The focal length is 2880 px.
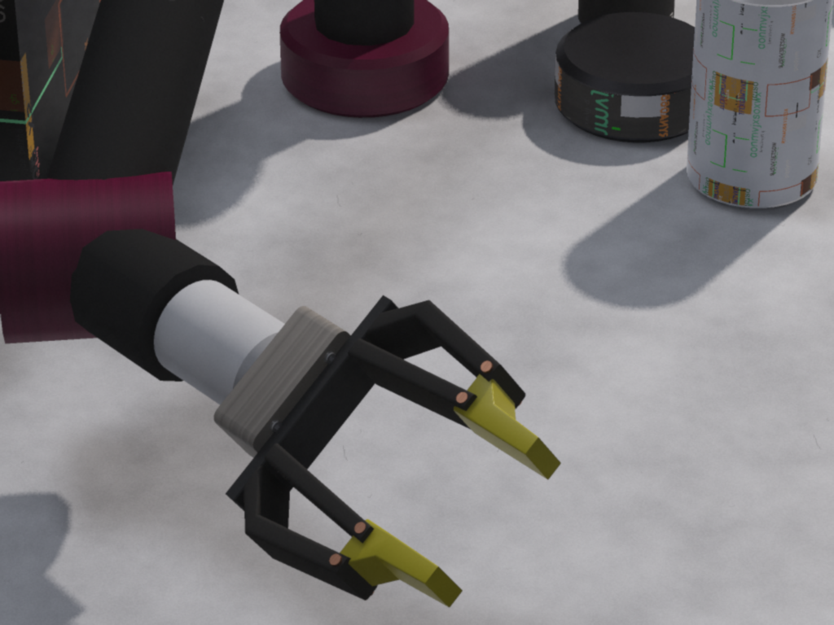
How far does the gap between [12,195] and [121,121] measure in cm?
5.9

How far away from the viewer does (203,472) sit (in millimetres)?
1261

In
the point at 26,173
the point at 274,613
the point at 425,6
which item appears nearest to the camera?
the point at 274,613

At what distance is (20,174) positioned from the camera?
4.623 feet

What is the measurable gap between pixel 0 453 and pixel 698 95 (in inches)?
15.47

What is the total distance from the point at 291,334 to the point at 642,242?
0.33 metres

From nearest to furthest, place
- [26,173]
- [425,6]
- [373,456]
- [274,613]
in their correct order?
[274,613] < [373,456] < [26,173] < [425,6]

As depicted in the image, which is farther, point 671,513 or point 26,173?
point 26,173

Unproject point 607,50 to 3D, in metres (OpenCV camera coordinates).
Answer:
(0.099, -0.136, 1.500)

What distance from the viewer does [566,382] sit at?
4.319ft

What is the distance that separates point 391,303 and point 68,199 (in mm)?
160

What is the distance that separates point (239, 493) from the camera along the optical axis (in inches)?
43.49

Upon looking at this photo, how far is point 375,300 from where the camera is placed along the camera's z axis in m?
1.37

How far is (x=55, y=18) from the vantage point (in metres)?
1.43

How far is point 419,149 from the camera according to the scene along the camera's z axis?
1.49m

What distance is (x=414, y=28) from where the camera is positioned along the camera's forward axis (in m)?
1.52

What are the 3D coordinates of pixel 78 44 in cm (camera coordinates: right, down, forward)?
(-17.3, -13.7, 147.2)

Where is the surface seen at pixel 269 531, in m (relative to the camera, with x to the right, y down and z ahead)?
(-0.056, 0.083, 1.087)

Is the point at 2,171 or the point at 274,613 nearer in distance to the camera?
the point at 274,613

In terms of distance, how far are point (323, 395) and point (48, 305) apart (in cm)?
14.3

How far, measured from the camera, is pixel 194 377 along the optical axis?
114.7 cm

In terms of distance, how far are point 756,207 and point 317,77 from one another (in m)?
0.24

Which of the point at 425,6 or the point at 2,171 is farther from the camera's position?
the point at 425,6
